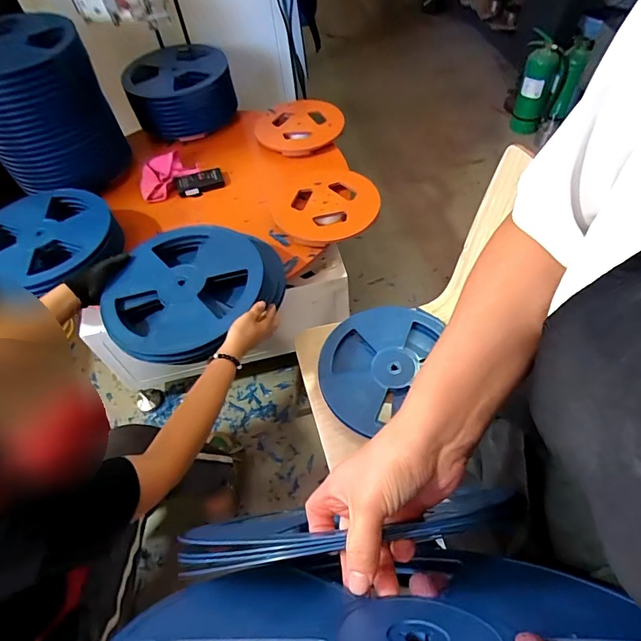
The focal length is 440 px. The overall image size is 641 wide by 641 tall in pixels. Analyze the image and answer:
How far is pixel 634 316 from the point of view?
0.22 m

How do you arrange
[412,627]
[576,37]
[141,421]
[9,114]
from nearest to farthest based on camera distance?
[412,627] < [9,114] < [141,421] < [576,37]

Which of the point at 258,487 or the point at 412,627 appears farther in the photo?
the point at 258,487

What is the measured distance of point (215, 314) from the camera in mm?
832

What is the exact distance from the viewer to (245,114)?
1.34 metres

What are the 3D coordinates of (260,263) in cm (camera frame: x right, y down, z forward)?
(-12.6, -11.9, 92.4)

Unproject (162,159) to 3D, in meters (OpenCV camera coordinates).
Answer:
(-0.434, -0.443, 1.219)

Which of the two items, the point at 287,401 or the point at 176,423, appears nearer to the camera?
the point at 176,423

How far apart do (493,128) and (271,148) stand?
113.8 cm

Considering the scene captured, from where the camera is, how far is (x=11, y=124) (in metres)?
1.08

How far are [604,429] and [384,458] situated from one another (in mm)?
128

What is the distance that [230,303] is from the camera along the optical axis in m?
0.90

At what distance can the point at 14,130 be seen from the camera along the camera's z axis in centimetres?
109.0

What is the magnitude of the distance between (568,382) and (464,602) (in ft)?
0.51

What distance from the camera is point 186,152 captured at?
127.6 cm

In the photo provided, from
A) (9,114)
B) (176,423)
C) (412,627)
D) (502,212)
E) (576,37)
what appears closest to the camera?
(412,627)

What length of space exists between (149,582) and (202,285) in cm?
80.6

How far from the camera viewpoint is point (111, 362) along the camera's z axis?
1.20 meters

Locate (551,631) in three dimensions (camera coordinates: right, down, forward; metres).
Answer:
(0.129, 0.174, 0.248)

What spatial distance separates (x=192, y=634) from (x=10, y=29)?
129.8cm

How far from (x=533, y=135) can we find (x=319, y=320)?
1.26 metres

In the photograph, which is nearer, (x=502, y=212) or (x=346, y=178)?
(x=502, y=212)

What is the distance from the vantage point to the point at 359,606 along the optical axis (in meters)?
0.28
